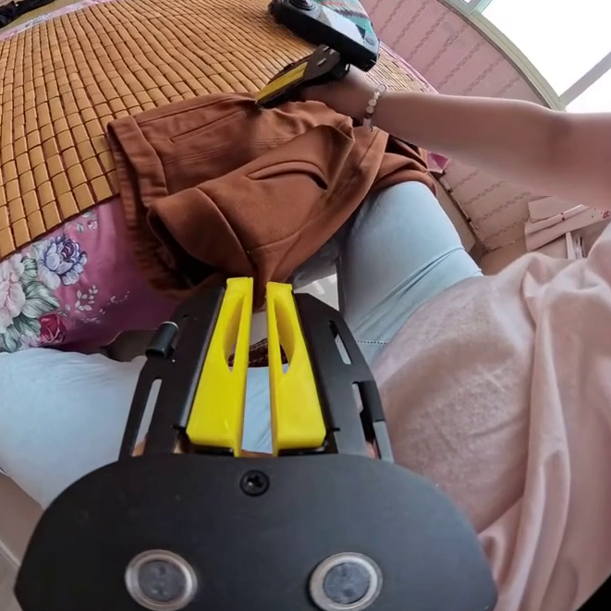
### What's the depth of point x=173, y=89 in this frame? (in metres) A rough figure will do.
around 0.30 m

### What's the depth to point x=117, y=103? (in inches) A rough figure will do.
around 10 in

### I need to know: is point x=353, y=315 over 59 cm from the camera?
no

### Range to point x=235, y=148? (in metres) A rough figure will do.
around 0.32 m

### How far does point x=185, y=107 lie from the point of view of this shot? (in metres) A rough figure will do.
around 0.30 m

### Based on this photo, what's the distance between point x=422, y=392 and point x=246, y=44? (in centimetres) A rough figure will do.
around 75 cm

